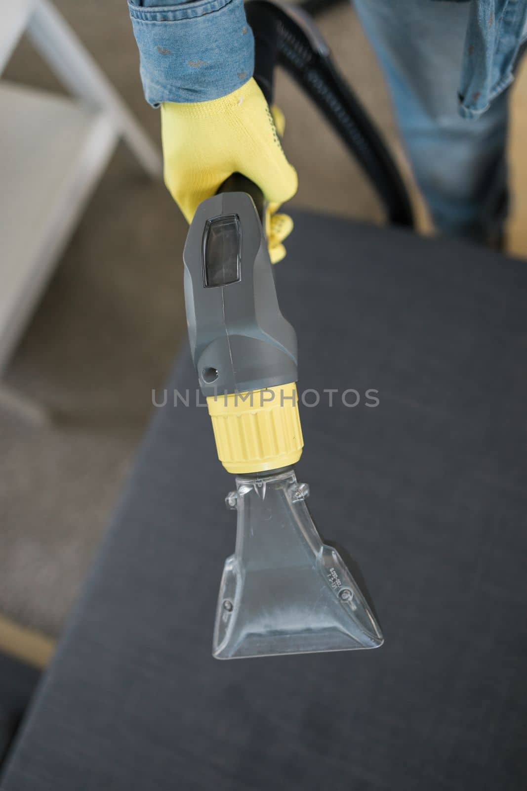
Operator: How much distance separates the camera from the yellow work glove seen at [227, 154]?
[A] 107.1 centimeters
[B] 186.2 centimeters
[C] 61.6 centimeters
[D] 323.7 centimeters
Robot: [C] 61.6 centimeters
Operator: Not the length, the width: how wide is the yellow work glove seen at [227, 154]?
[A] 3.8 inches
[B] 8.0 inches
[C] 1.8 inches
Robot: [A] 3.8 inches
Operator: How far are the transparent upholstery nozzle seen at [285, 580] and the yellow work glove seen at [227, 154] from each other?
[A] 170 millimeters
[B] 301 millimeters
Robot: [B] 301 millimeters
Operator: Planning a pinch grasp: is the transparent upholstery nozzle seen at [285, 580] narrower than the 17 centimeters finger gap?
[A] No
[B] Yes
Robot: [B] Yes
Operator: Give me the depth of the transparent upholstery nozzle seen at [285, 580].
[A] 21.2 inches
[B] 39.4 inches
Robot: [A] 21.2 inches
